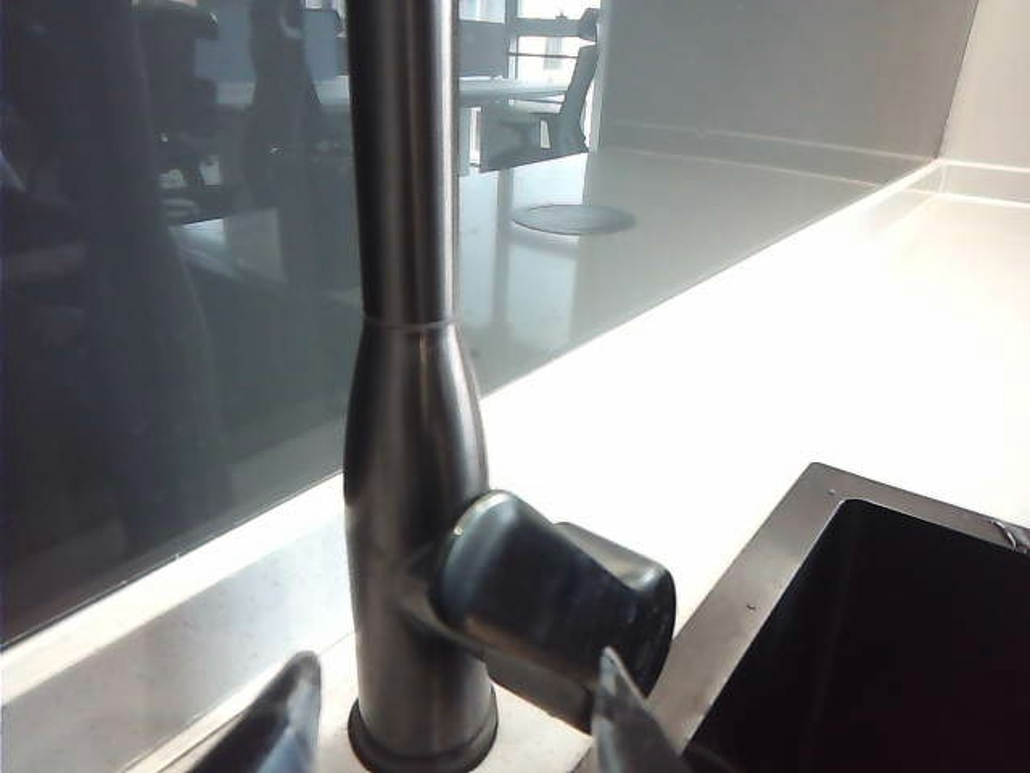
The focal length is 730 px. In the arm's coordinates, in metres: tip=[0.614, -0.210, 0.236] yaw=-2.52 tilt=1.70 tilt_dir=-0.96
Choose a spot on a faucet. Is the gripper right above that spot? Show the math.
Faucet: at (473, 591)
Spot straight below the gripper: below the image
Offset right in the image ~ 0.001 m
Offset up in the image ~ 0.017 m
Image right, in the arm's axes = (cos(yaw), sin(yaw)) = (cos(-2.52), sin(-2.52)) = (-0.813, -0.582)
Image up, in the arm's axes = (-sin(yaw), cos(yaw)) = (0.582, -0.813)
Move = offset right * image right + offset up * image up = 0.001 * (-0.813, -0.582) + 0.017 * (0.582, -0.813) = (0.009, -0.014) m
Goal = tip + move = (0.614, -0.210) + (0.009, -0.014) = (0.623, -0.224) m
Length of the move = sqrt(0.009**2 + (-0.014)**2) = 0.017 m
Lined up (within 0.02 m)? 0.017 < 0.02, so yes
